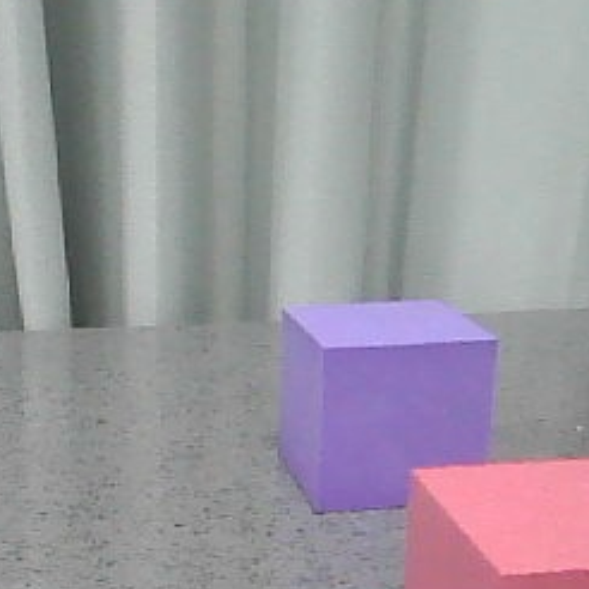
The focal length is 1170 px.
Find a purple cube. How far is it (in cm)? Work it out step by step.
Pixel: (384, 379)
Endpoints: (283, 405), (492, 405)
Apparent size = 492 - 283 = 209 px
Physical size ≈ 7.7 cm
Distance from the camera = focal length * physical size / apparent size = 1170 * 7.7 / 209 = 43.1 cm
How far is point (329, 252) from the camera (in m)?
0.66
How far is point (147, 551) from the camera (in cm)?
38.0
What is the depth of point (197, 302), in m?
0.68
